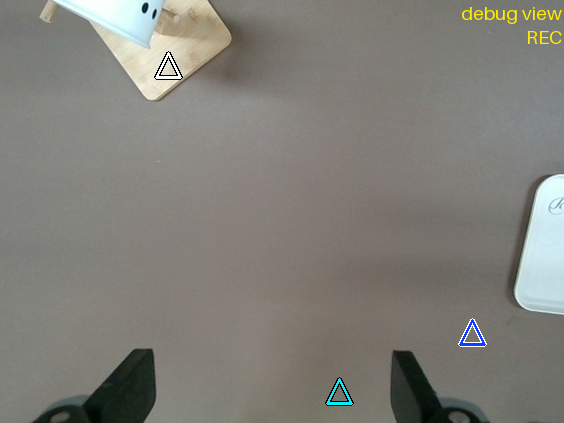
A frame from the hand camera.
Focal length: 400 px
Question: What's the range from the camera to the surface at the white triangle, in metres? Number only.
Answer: 0.613

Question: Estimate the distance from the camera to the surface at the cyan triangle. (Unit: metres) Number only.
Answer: 0.679

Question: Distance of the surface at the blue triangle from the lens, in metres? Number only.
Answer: 0.644

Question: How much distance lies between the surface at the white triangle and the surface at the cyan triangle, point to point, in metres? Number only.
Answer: 0.596

